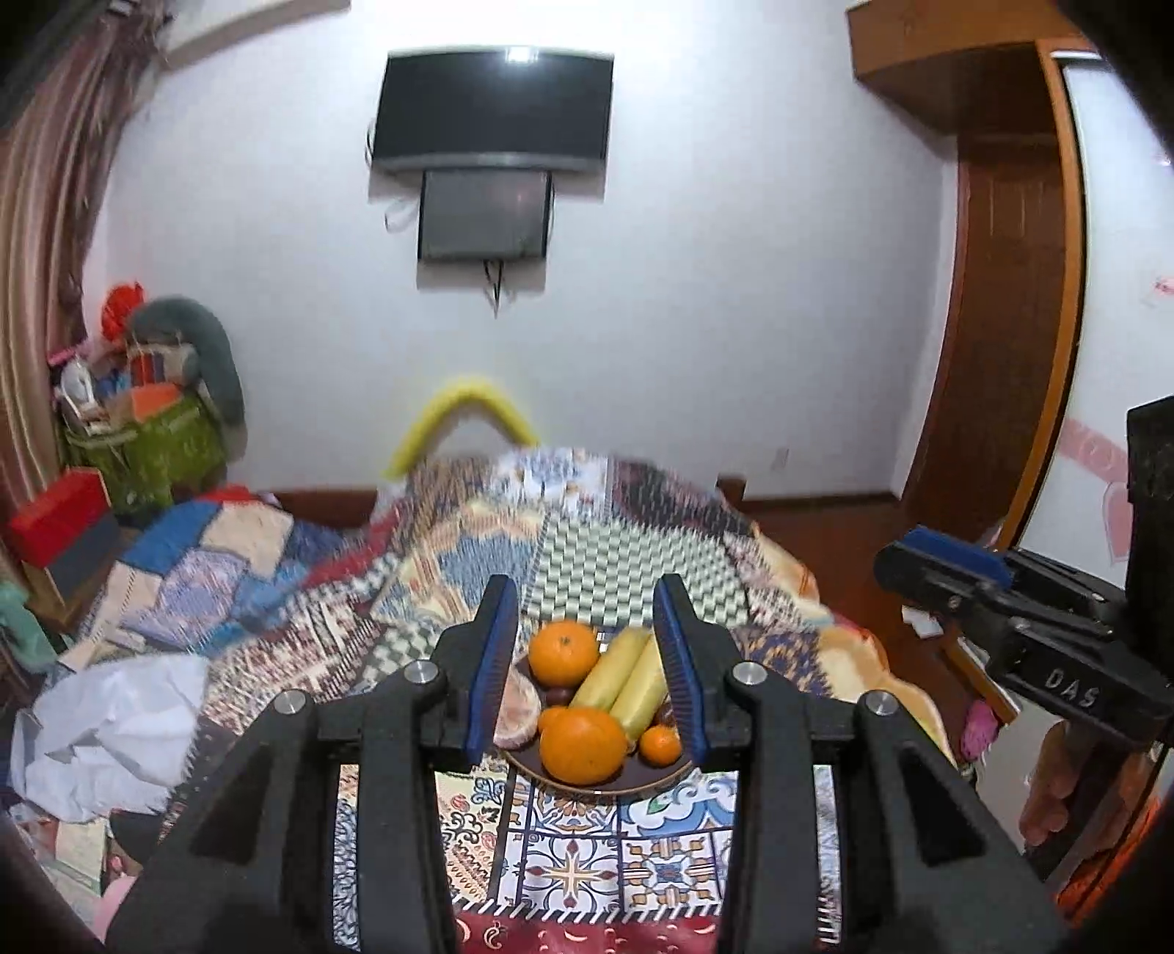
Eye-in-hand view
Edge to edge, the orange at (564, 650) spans sixty-four millimetres.
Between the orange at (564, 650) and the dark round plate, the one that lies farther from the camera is the orange.
